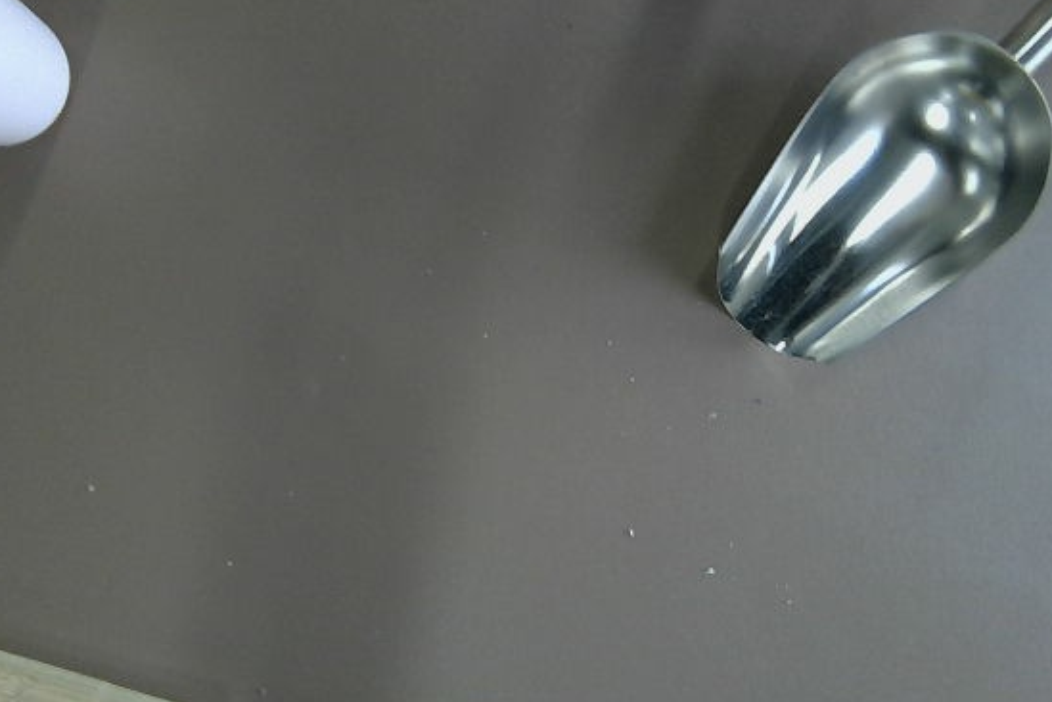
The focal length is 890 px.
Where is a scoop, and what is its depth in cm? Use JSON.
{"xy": [916, 163], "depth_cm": 36.7}
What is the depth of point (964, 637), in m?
0.402
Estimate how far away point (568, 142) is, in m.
0.386
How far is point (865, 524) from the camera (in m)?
0.398
